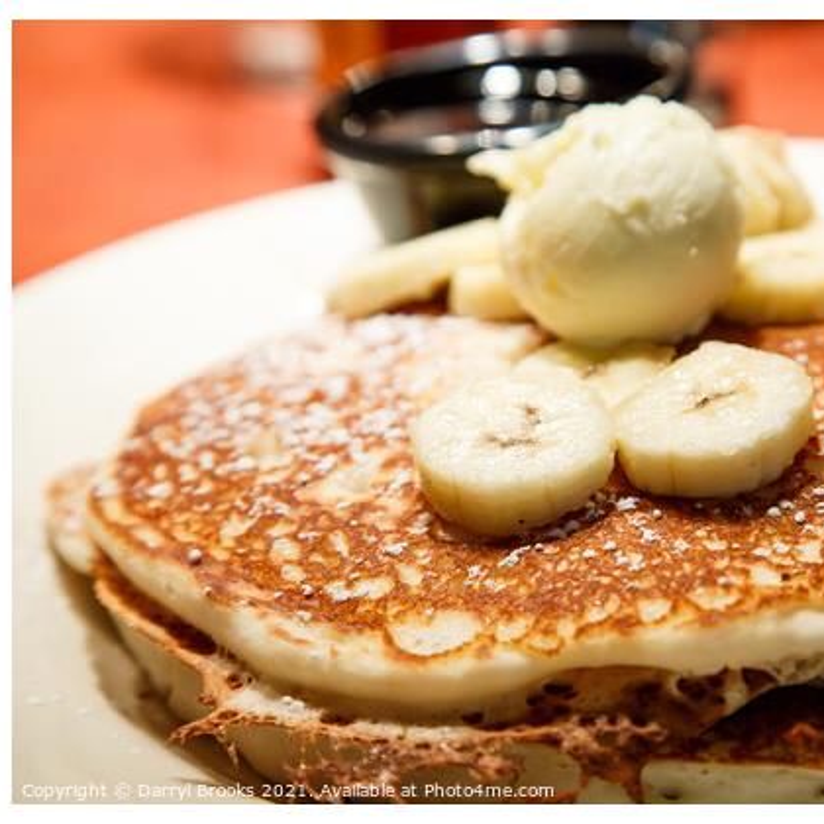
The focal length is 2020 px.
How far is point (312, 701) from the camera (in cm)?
27.6
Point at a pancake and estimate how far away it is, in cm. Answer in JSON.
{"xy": [638, 567], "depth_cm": 27.2}
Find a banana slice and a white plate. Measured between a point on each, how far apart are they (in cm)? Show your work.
Banana slice: pixel (513, 454), depth ≈ 27.8 cm
White plate: pixel (273, 291), depth ≈ 41.2 cm
Difference in the image plane ≈ 6.2 cm
Depth difference = 41.2 - 27.8 = 13.4 cm
Straight-line distance = √(difference in the image plane² + depth difference²) = √(6.2² + 13.4²) = 14.8 cm
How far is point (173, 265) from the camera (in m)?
0.414
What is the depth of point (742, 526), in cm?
27.6
